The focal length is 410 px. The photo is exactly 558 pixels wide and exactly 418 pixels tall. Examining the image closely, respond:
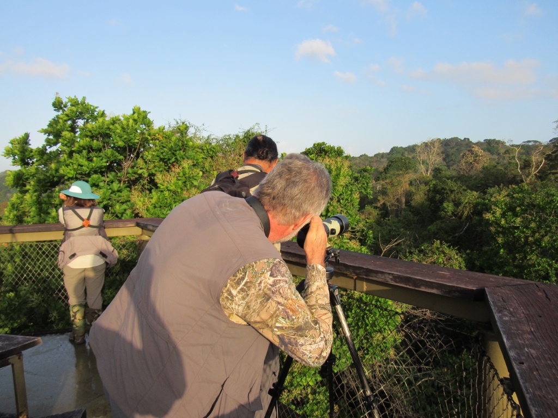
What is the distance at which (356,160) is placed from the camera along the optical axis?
69.4 m

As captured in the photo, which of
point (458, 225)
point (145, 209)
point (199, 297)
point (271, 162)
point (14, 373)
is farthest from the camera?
point (458, 225)

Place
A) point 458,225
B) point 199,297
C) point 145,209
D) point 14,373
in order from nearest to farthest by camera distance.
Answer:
1. point 199,297
2. point 14,373
3. point 145,209
4. point 458,225

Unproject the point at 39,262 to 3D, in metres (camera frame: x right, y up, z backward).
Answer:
(-2.18, -0.48, -3.72)

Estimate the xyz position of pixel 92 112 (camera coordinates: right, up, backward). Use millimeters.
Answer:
(-3320, 1721, -7273)

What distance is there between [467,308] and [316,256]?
57 cm

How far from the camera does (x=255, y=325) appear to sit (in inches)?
43.3

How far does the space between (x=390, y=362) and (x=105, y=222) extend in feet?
9.46

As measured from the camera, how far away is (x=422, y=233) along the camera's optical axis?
26.0m

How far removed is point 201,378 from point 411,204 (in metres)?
32.7

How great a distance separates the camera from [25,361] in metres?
2.86

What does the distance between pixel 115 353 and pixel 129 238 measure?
2818mm

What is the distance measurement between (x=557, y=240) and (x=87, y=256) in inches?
637

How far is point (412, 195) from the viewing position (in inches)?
1278

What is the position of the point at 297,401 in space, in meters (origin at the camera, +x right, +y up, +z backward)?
(0.11, -1.14, -2.42)

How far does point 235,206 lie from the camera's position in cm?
121

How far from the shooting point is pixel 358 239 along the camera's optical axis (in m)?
9.77

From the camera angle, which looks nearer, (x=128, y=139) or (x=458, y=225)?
(x=128, y=139)

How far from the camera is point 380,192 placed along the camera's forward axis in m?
38.1

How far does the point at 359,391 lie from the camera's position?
2246 mm

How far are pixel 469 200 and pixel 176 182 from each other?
22306 millimetres

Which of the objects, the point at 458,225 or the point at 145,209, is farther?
the point at 458,225

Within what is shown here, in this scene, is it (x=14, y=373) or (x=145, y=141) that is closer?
(x=14, y=373)
